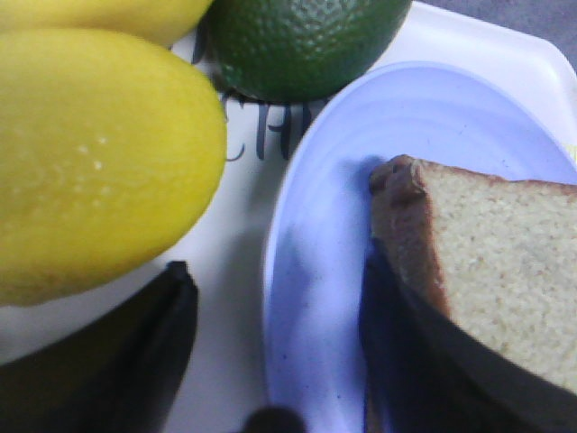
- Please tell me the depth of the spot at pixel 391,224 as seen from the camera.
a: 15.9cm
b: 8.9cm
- a
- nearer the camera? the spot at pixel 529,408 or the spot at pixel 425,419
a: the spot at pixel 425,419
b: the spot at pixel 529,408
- b
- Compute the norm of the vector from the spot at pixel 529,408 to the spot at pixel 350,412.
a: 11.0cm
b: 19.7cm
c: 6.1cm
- a
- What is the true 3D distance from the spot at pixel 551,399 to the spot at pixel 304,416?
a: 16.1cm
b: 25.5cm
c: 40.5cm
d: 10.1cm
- d
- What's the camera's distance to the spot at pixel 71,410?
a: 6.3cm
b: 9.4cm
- a
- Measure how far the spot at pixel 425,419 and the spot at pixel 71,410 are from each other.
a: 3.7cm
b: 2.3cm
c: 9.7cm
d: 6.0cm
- d
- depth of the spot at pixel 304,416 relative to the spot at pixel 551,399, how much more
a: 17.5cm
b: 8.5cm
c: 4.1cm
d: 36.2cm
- b
